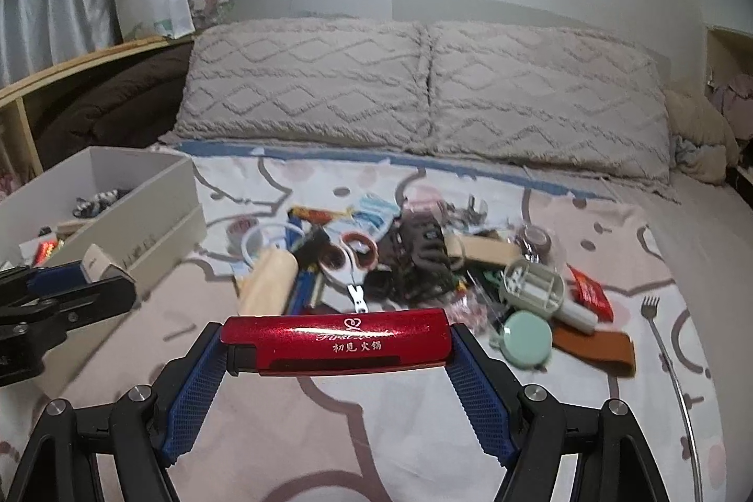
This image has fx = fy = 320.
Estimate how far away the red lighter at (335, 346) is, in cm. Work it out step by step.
Physical size ~ 2.0 cm
Edges: (334, 314), (337, 374)
Apparent size = sqrt((337 - 334)**2 + (374 - 314)**2) = 60 px
Depth = focal length * physical size / apparent size = 320 * 2.0 / 60 = 10.7 cm
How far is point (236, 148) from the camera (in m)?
0.618
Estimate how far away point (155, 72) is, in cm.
66.3
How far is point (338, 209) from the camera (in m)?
0.431
